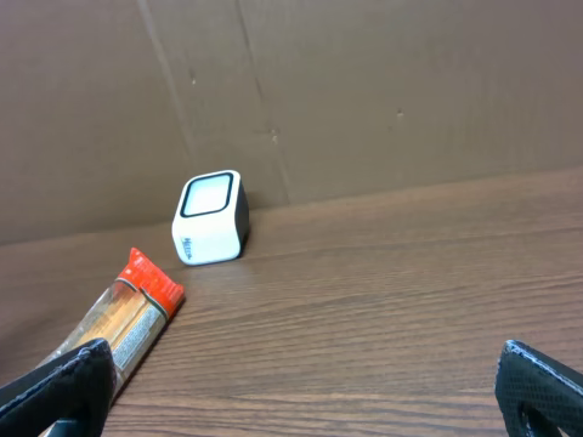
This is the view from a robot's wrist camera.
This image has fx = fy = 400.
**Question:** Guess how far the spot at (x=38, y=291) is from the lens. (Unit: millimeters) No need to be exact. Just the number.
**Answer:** 591

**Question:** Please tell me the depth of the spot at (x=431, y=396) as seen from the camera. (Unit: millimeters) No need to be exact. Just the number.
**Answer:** 281

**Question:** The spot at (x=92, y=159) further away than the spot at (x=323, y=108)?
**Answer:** yes

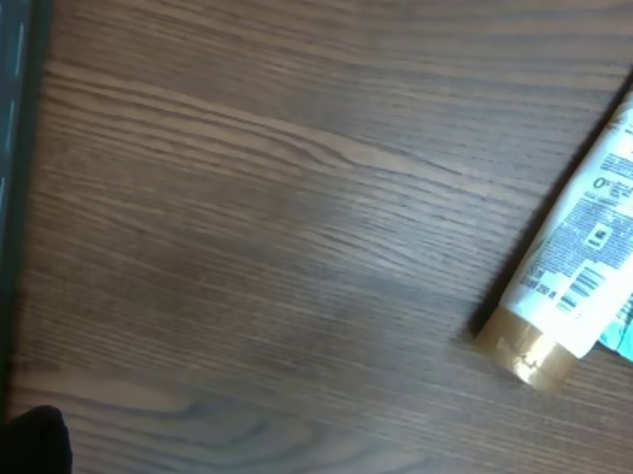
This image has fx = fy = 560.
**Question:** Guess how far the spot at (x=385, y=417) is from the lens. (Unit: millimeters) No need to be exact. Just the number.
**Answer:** 310

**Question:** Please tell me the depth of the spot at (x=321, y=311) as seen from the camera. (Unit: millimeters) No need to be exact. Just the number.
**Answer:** 312

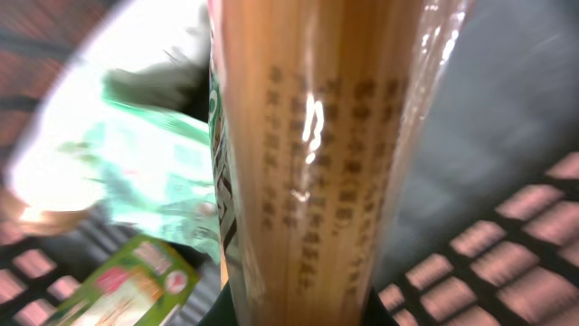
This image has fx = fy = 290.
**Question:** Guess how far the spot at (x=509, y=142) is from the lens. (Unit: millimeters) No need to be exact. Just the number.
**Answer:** 191

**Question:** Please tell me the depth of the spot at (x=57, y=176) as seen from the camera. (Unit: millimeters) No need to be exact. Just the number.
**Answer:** 163

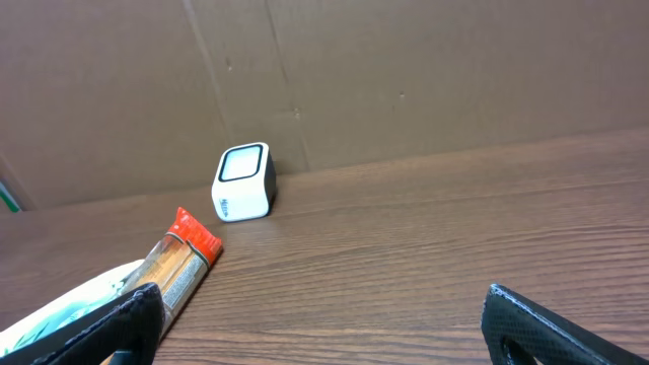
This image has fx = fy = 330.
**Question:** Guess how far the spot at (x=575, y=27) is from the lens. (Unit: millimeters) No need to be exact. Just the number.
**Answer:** 486

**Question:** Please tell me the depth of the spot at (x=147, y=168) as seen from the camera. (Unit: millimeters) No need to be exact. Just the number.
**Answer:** 745

